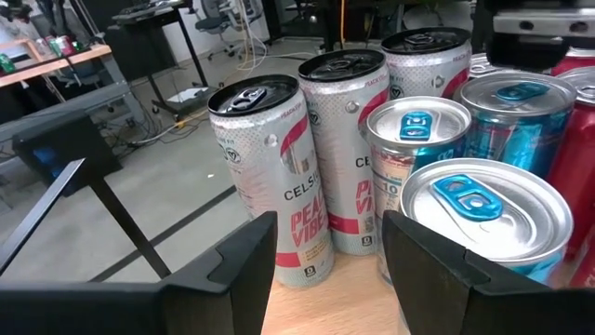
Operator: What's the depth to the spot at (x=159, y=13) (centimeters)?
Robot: 250.6 cm
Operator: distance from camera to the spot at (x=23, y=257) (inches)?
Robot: 66.1 in
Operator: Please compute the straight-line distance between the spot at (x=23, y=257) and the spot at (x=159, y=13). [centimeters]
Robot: 202.2 cm
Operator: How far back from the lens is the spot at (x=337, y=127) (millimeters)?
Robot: 183 mm
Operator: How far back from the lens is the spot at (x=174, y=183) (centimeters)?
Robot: 197.5 cm
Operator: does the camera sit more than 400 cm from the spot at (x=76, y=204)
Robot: No
